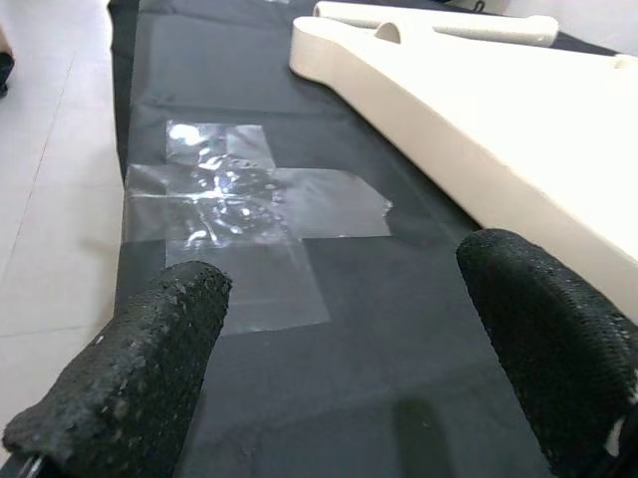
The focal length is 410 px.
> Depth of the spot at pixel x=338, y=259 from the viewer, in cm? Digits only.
19.2
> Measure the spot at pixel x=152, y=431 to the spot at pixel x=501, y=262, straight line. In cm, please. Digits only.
7.5
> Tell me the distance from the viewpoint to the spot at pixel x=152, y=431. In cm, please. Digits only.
6.5
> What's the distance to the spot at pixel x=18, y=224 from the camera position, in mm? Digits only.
1020
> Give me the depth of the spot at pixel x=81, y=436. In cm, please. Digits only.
5.2
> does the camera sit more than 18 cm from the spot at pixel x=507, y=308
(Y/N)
N
